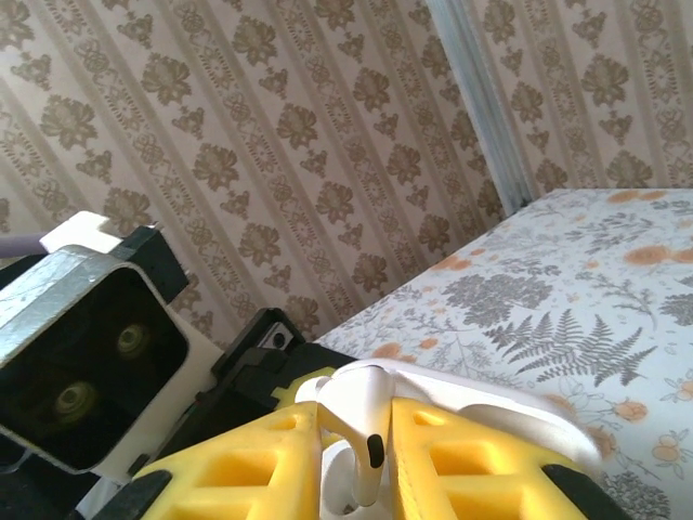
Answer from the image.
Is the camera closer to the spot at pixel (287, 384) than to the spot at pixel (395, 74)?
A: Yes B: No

A

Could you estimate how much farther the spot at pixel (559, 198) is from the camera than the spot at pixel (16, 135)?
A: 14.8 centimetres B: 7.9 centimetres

A

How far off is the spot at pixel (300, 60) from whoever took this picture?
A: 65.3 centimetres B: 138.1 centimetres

A

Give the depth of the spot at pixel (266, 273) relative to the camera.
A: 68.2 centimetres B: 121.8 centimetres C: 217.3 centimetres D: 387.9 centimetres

A

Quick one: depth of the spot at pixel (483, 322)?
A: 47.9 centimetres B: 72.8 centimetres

A

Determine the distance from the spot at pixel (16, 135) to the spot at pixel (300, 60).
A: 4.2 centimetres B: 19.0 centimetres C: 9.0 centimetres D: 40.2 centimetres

D

